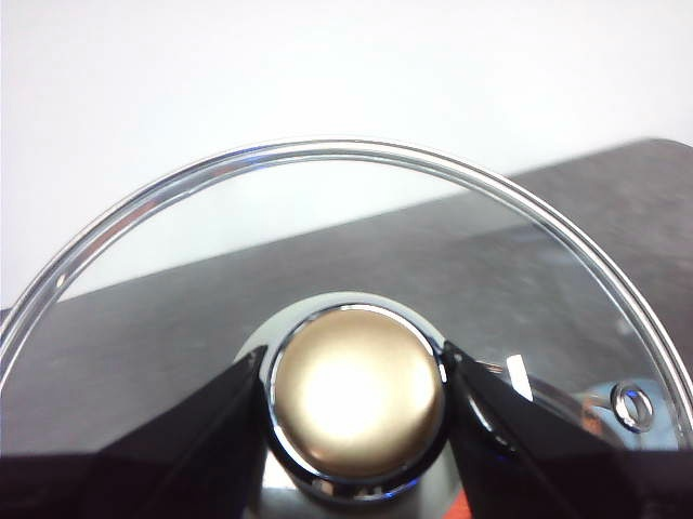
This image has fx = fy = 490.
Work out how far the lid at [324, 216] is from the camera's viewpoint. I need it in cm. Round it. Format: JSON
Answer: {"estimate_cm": 86}
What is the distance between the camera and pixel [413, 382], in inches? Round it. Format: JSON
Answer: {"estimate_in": 4}
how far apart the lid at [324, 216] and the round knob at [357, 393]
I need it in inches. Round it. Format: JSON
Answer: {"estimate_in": 30}
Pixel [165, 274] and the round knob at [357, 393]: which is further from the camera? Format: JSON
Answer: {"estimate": "pixel [165, 274]"}
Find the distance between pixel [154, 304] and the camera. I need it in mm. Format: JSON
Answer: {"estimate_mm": 741}
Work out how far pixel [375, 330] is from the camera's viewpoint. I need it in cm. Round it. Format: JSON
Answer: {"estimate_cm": 10}
